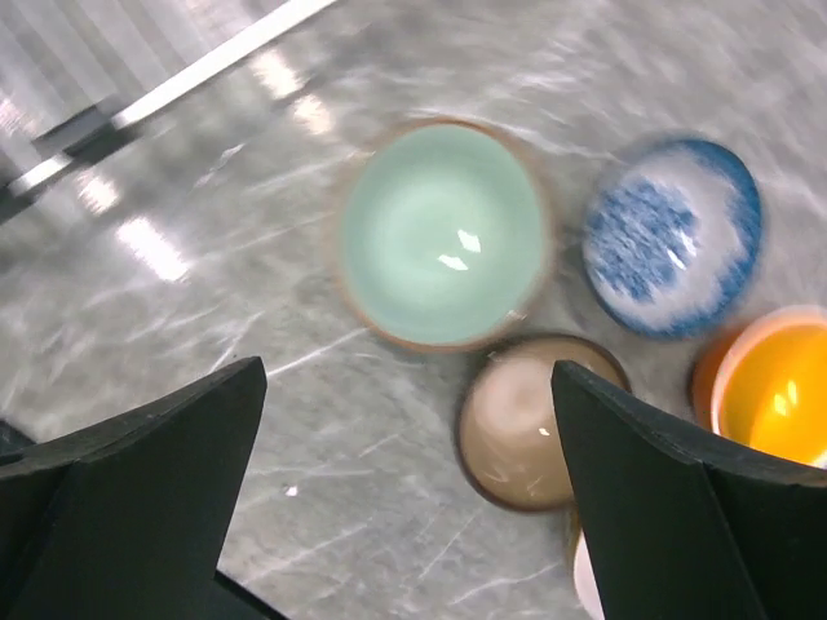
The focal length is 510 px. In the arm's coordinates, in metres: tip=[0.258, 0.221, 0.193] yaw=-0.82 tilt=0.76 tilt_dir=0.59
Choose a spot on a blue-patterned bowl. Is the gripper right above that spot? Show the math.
Blue-patterned bowl: pixel (673, 222)
Spot straight below the gripper: (377, 304)
Error right in the picture ≈ 0.198 m
Error up in the picture ≈ 0.050 m
Picture right, in the arm's axes = (cos(yaw), sin(yaw)) = (cos(-0.82), sin(-0.82)) = (0.682, -0.731)
Picture up, in the arm's axes = (-sin(yaw), cos(yaw)) = (0.731, 0.682)
Move = error right × picture right + error up × picture up = 0.198 × (0.682, -0.731) + 0.050 × (0.731, 0.682) = (0.172, -0.111) m
Goal = tip + move = (0.258, 0.221) + (0.172, -0.111) = (0.430, 0.110) m
Distance to move = √(0.172² + (-0.111)²) = 0.205 m
Lined up (within 0.02 m)? 0.205 ≥ 0.02, so no
